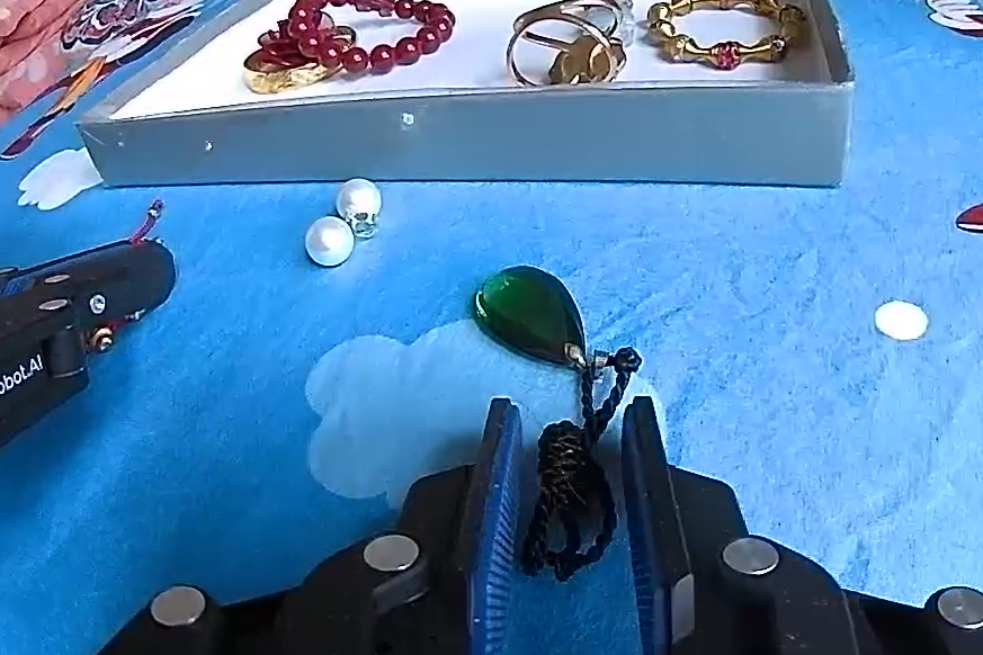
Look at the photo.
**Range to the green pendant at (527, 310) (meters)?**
Depth: 0.158 m.

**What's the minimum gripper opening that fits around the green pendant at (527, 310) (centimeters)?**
I'd put it at 2.0 cm.

